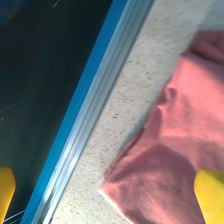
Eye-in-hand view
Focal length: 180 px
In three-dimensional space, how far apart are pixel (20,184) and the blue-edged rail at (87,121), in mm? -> 157 millimeters
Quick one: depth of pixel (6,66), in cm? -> 18.2 centimeters
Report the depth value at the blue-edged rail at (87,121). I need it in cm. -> 27.4 centimeters
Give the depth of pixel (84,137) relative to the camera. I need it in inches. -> 10.8 inches
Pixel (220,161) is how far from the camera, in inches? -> 7.2 inches
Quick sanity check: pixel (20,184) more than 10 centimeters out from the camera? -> yep
